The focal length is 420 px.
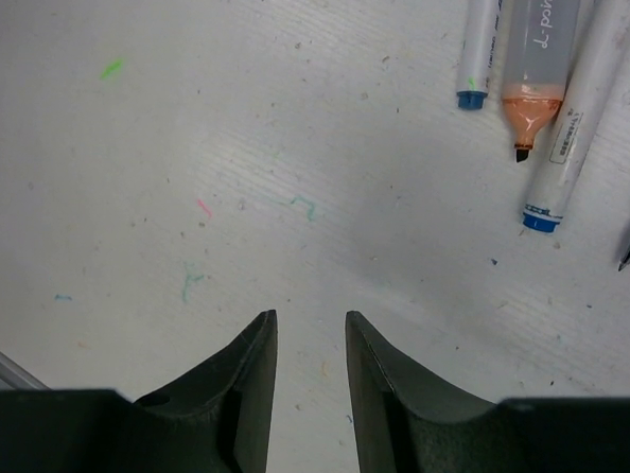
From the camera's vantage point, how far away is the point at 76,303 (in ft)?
0.954

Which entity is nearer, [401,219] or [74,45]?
[401,219]

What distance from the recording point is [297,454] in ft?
0.846

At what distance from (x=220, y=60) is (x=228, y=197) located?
7.2cm

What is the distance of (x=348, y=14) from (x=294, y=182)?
0.277 ft

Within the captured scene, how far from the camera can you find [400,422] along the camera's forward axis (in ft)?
0.226

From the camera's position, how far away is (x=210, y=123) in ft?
0.748

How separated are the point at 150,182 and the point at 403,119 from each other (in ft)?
0.498

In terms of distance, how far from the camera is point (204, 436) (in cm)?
6.3

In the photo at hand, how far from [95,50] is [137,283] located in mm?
143

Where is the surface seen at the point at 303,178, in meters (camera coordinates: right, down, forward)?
(-0.006, -0.030, 0.218)

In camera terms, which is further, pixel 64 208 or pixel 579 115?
pixel 64 208

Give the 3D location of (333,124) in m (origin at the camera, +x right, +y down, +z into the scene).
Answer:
(0.009, -0.055, 0.207)

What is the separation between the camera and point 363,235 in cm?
21.4

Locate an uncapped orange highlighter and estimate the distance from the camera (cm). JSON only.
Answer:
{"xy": [539, 63], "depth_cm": 16.3}

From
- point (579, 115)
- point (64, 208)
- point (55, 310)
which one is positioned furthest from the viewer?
point (55, 310)

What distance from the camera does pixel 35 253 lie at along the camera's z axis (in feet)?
0.962

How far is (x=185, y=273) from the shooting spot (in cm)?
25.5
